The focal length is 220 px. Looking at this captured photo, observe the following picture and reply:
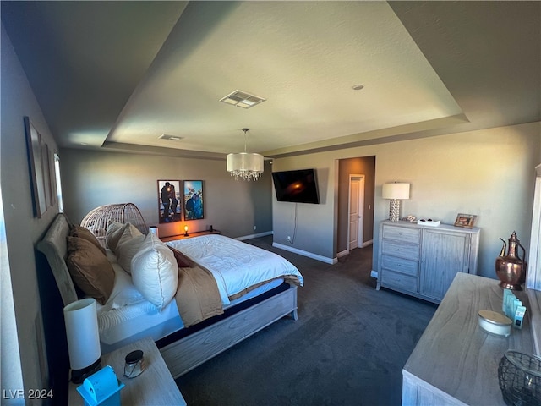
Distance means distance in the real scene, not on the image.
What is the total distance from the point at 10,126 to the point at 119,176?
412 centimetres

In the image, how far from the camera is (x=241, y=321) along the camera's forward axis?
2.30m

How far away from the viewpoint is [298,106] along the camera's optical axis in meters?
2.48

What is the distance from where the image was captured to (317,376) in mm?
2010

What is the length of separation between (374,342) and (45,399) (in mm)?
2684

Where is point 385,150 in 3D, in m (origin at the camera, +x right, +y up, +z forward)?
(2.00, 0.91, 3.87)

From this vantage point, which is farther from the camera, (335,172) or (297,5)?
(335,172)

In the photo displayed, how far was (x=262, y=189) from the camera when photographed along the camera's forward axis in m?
7.32

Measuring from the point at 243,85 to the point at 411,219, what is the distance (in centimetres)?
323

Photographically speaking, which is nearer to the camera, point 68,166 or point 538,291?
point 538,291

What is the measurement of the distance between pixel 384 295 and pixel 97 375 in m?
3.60

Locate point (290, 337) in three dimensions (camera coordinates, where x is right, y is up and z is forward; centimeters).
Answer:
(23, -153, 252)

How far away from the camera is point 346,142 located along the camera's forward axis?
3.93 meters

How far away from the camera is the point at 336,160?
469 cm

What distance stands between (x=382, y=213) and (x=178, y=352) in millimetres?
3656

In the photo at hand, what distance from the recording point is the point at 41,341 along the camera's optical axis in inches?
45.1

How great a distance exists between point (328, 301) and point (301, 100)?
9.06 ft

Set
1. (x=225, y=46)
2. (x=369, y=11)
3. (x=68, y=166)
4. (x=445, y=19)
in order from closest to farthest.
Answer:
(x=445, y=19), (x=369, y=11), (x=225, y=46), (x=68, y=166)

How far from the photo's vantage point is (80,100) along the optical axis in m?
1.81

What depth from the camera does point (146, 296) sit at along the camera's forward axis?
180cm

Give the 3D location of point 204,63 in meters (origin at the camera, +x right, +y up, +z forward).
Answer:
(-0.48, 1.01, 1.61)

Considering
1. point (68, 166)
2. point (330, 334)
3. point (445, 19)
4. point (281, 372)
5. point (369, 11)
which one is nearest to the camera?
point (445, 19)

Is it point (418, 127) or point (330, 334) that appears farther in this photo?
point (418, 127)
